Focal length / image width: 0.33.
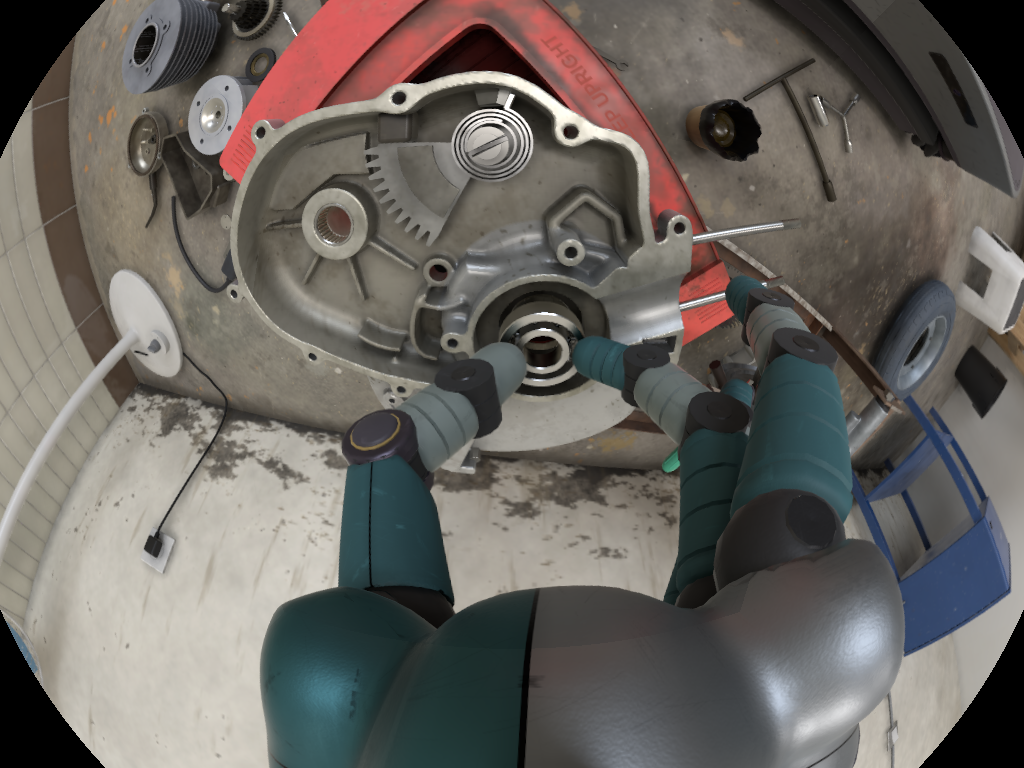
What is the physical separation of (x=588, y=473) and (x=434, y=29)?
81.0 cm

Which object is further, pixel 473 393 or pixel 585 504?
pixel 585 504

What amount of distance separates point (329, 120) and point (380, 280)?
4.62 inches

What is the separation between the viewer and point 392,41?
135 mm

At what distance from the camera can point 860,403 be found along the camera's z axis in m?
0.656

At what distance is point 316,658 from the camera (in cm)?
3.7

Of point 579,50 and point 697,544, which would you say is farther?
point 579,50

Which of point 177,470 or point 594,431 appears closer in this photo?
point 594,431

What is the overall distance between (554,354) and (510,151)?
0.430ft

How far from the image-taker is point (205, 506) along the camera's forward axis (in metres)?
0.471

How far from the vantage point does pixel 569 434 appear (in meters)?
0.332

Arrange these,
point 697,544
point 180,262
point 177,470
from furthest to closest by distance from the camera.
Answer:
point 177,470 → point 180,262 → point 697,544

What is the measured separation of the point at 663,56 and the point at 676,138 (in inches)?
4.60

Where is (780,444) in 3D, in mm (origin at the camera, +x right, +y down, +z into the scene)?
(61, 14, 59)

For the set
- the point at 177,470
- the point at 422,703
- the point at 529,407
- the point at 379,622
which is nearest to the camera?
the point at 422,703

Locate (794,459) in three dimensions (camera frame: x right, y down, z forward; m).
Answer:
(0.061, 0.016, 0.053)

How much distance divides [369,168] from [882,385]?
796 millimetres

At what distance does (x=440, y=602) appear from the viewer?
8.1 cm

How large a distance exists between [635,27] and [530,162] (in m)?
0.333

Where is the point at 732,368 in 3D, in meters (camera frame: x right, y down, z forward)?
(0.287, -0.020, 0.375)

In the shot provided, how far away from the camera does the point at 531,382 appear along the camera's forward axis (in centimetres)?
22.7

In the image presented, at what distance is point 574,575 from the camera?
1.874 feet

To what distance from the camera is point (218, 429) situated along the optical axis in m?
0.599
